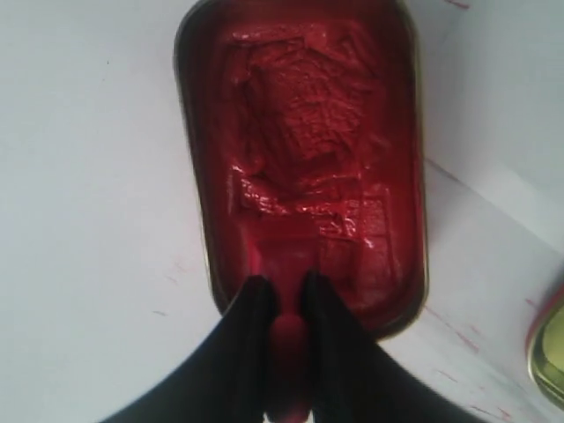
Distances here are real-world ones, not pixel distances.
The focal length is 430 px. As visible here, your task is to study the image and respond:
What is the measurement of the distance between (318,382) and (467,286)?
11.3 centimetres

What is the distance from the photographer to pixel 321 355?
0.086 metres

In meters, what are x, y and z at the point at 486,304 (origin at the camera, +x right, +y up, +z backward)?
(0.085, -0.047, -0.181)

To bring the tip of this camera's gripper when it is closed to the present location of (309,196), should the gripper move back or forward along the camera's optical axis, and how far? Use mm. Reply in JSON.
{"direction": "forward", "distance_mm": 54}

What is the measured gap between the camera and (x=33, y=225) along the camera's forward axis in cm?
20.4

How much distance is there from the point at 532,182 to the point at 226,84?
0.403ft

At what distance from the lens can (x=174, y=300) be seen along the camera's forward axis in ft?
0.662

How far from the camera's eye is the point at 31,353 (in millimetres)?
224

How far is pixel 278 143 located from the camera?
173mm

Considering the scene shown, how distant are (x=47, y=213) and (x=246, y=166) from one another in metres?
0.100

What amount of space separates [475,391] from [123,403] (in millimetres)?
169

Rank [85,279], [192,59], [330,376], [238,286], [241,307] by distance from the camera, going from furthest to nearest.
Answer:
[85,279] → [238,286] → [192,59] → [241,307] → [330,376]

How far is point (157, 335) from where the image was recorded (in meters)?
0.208

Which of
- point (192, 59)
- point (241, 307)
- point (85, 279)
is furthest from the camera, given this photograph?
point (85, 279)

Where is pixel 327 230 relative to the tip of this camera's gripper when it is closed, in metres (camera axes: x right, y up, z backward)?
(0.017, 0.016, -0.054)

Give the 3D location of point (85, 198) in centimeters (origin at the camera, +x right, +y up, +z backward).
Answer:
(-8.7, -0.3, -19.6)

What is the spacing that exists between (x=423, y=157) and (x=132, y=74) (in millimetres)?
121

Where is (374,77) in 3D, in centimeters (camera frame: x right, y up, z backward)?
(3.4, 4.1, -15.7)

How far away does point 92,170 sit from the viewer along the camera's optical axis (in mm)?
192

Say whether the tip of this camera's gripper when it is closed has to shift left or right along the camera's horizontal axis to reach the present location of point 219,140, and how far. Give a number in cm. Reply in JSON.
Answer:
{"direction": "left", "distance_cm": 2.5}

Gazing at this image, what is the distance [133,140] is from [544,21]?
164 millimetres

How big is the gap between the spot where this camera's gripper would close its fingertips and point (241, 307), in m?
0.027

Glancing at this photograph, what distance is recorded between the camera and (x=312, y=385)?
0.100m

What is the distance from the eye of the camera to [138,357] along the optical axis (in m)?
0.213

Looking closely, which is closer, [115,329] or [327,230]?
[327,230]

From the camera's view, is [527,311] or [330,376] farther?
[527,311]

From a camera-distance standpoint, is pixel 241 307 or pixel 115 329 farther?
pixel 115 329
